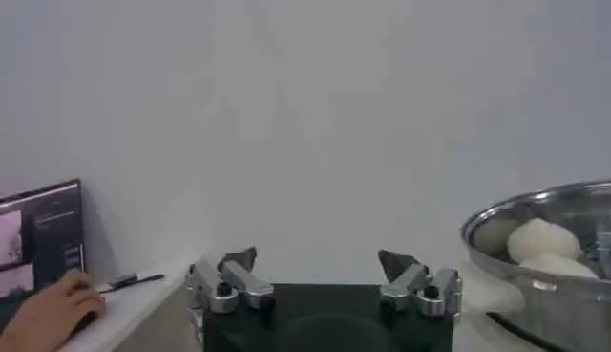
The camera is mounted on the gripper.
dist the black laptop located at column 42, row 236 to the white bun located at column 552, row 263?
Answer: 952 mm.
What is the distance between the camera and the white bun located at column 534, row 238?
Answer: 405 mm.
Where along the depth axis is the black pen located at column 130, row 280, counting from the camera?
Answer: 643 mm.
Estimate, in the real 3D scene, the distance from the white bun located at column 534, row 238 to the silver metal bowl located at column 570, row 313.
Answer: 181 mm.
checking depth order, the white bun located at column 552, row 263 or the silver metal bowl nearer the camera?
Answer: The silver metal bowl.
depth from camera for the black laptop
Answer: 723 mm.
